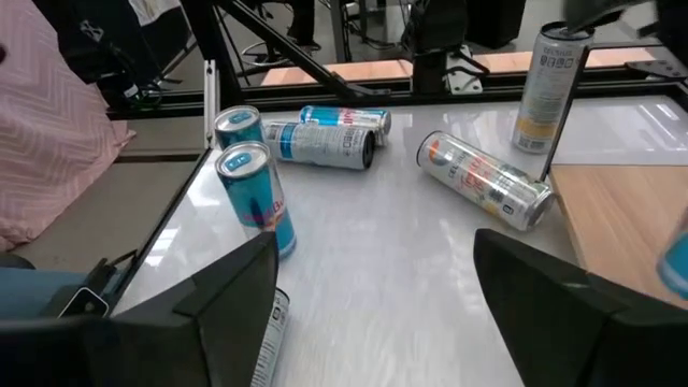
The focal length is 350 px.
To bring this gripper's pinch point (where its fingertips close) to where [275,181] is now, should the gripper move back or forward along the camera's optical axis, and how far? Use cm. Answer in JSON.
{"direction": "forward", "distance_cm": 22.9}

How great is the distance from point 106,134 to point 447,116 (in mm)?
2283

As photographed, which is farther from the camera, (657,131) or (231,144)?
(657,131)

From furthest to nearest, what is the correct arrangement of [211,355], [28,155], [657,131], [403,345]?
[28,155]
[657,131]
[403,345]
[211,355]

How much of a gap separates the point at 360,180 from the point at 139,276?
30.0 cm

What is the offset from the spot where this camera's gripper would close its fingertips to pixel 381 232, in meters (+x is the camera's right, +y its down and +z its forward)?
(0.035, 0.031, 0.302)

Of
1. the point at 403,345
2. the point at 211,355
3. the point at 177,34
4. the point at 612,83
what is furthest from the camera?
the point at 177,34

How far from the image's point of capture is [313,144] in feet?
1.567

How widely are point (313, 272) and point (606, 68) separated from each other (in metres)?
0.594

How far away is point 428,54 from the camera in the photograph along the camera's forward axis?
554mm

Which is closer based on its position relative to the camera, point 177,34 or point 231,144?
point 231,144

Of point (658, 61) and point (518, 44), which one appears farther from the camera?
point (518, 44)

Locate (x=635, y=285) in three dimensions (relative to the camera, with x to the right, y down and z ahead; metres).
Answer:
(0.238, 0.077, 0.280)

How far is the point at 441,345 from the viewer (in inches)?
12.15

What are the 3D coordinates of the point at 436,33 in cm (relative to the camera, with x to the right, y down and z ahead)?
(14.1, -23.4, 51.6)

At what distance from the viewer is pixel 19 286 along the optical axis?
18.16 inches

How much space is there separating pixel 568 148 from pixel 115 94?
79.5 centimetres

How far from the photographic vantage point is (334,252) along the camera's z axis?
0.399 metres

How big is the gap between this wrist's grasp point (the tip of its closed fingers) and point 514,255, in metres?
0.040

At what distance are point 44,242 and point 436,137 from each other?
6.596 ft

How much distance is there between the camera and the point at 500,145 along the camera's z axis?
497 mm

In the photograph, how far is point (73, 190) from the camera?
6.224 feet

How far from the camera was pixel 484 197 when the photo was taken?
0.385 m

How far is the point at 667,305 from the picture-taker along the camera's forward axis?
0.201 feet

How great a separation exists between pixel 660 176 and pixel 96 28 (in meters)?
0.851

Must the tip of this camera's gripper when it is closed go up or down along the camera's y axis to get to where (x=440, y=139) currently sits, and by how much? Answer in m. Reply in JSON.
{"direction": "up", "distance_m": 0.083}

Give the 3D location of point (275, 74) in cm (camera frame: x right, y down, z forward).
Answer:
(-14.2, -24.9, 74.4)
